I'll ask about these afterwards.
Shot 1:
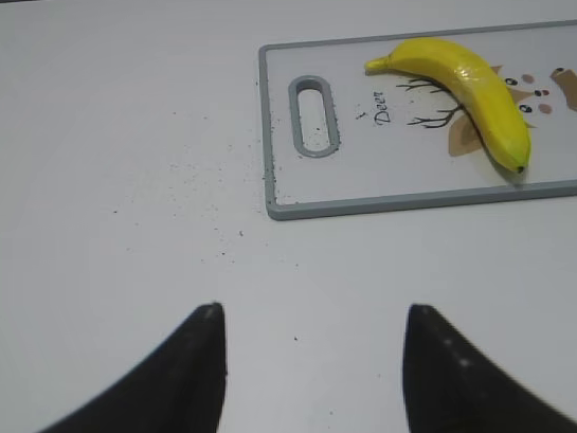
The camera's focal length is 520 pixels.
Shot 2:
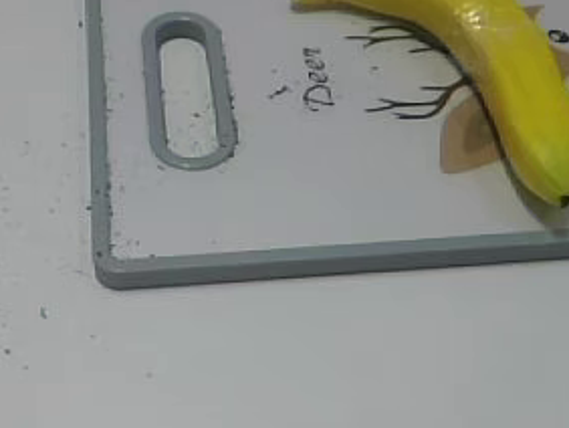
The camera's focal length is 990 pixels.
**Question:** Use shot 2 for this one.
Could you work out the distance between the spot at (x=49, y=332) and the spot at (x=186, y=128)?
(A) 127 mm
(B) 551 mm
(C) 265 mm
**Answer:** (A) 127 mm

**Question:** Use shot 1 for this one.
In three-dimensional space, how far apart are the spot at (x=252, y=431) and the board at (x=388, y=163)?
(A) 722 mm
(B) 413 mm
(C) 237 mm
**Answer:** (C) 237 mm

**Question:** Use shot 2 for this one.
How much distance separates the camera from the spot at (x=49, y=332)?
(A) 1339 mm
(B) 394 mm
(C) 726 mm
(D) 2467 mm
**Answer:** (B) 394 mm

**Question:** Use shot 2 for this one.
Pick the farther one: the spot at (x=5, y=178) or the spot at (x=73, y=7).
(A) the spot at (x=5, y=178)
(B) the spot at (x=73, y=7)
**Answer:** (B) the spot at (x=73, y=7)

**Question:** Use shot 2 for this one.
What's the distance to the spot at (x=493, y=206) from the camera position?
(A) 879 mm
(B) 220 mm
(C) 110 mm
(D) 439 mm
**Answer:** (D) 439 mm

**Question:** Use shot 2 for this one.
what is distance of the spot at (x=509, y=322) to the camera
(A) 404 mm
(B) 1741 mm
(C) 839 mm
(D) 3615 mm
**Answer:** (A) 404 mm

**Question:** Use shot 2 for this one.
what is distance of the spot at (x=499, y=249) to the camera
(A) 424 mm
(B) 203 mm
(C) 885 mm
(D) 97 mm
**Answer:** (A) 424 mm

